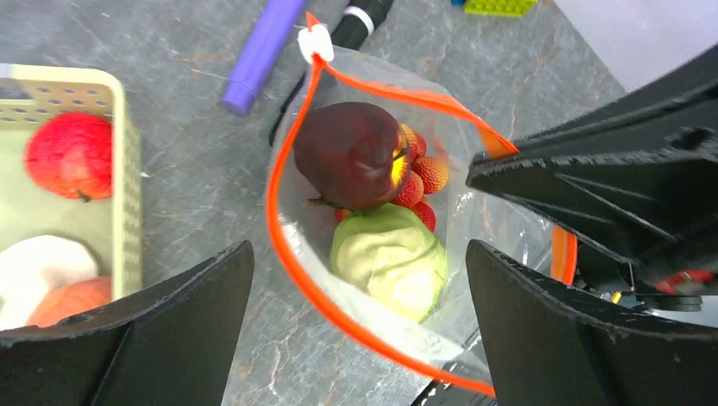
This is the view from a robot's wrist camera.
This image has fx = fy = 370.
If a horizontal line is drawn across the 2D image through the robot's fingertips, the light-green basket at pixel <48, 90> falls above it.
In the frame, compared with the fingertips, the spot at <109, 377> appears lower.
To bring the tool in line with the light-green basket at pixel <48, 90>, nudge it left.
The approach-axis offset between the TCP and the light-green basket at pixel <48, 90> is 14.8 cm.
